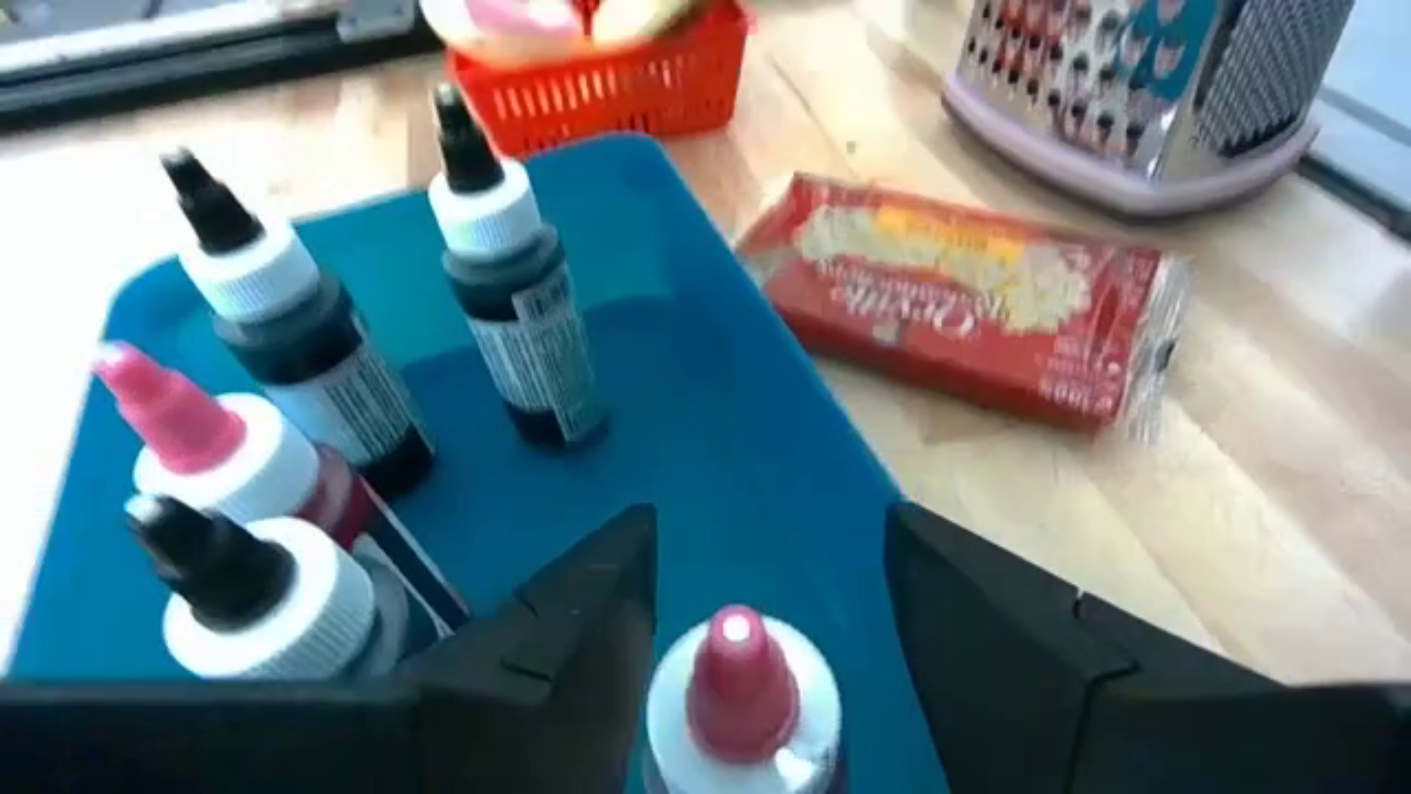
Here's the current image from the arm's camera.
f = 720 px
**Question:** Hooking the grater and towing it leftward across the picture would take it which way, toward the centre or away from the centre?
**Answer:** toward the centre

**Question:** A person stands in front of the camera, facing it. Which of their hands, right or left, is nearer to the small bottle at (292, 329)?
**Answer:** right

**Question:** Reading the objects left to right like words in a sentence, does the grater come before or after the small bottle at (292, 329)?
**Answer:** after

